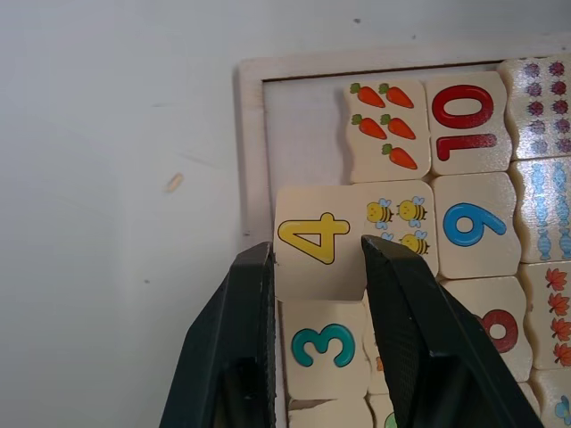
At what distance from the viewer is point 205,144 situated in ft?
0.424

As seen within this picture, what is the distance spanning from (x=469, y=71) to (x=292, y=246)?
9.2 cm

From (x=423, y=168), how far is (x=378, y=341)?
6.3 centimetres

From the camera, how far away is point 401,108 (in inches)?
4.86

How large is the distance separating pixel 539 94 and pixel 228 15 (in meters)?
0.116

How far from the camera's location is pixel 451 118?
0.123 m

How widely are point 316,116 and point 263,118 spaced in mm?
19

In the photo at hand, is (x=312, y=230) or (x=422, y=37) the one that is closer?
(x=312, y=230)

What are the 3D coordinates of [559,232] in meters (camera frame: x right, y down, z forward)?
(0.095, 0.007, 0.119)

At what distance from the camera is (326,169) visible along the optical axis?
125 mm

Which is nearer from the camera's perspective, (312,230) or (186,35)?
(312,230)

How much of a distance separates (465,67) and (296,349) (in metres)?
0.117

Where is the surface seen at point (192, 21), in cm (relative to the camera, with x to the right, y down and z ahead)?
(-3.5, -7.2, 13.2)

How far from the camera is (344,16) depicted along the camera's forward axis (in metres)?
0.130

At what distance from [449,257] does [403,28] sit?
85mm

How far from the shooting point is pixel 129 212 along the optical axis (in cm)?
12.9

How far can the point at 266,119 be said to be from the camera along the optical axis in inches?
5.05

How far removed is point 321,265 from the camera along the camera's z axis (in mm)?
99

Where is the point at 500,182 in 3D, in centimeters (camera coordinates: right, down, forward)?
(7.5, -1.1, 12.1)

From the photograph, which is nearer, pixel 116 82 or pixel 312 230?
pixel 312 230

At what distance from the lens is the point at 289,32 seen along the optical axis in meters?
0.130
